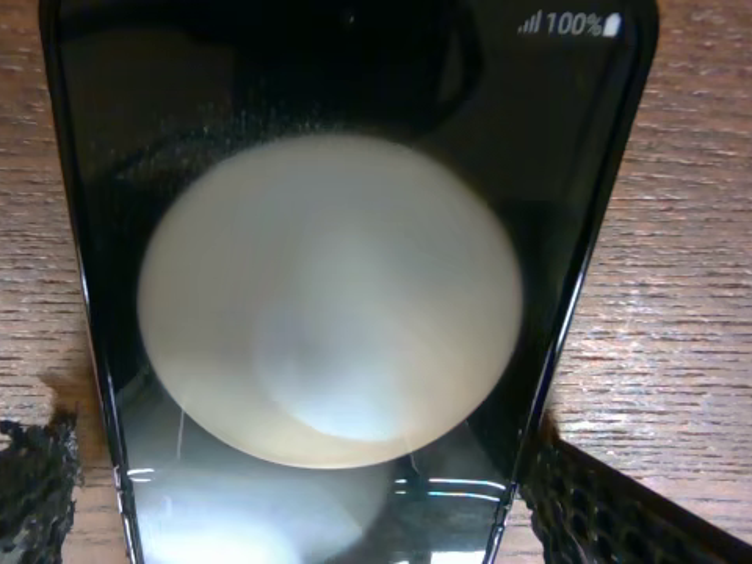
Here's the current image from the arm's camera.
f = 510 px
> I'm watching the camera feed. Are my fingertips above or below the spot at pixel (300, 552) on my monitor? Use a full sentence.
The fingertips appear above the spot at pixel (300, 552) in the 2D image.
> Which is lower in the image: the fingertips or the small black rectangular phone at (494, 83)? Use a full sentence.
The fingertips are lower in the image.
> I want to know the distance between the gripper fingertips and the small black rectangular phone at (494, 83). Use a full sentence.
The small black rectangular phone at (494, 83) lies roughly 7.1 centimetres from the fingertips.
